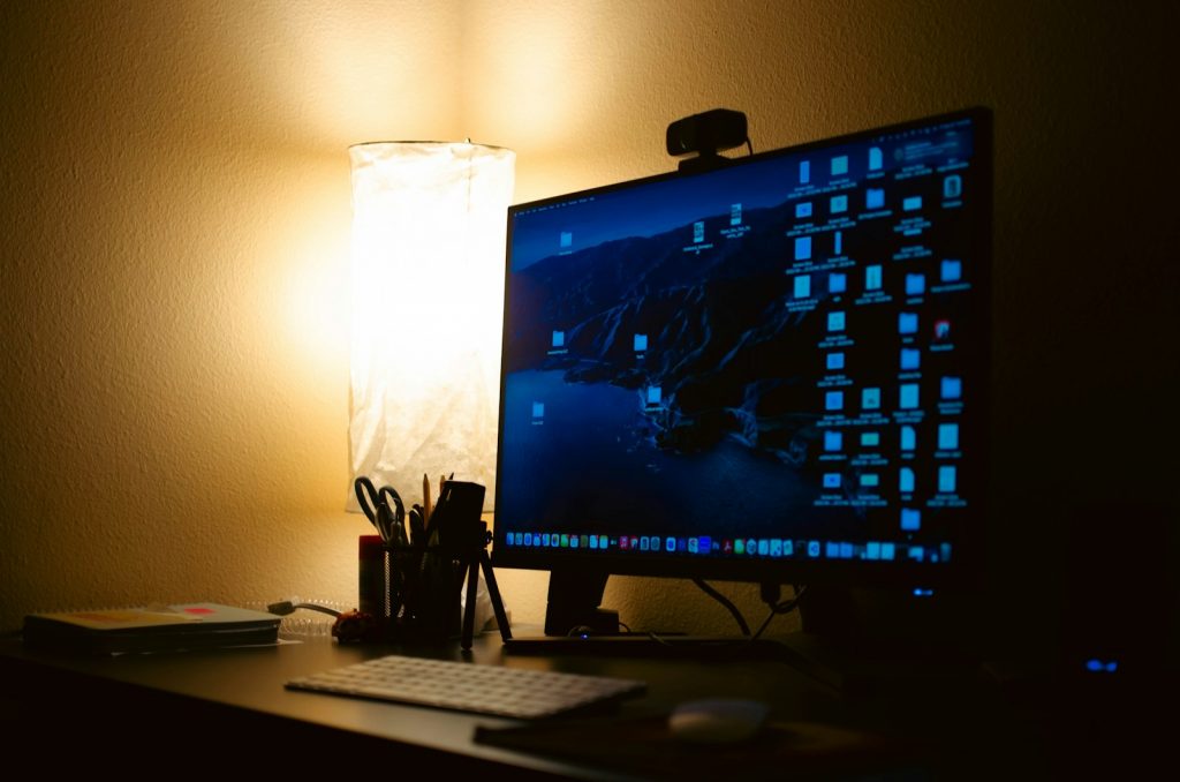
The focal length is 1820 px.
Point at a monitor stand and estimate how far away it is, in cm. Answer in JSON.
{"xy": [605, 632], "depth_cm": 173.5}
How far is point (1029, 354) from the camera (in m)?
1.594
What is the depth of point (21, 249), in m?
1.781
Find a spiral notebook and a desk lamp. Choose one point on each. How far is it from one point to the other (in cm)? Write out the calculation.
Spiral notebook: at (151, 629), depth ~ 156.4 cm
Desk lamp: at (426, 308), depth ~ 190.6 cm
Offset across the image ~ 35.6 cm
Depth offset = 190.6 - 156.4 = 34.2 cm
Distance = sqrt(offset across the image**2 + depth offset**2) = sqrt(35.6**2 + 34.2**2) = 49.4 cm
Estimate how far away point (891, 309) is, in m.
1.459
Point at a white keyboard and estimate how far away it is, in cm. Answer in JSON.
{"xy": [468, 686], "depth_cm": 132.2}
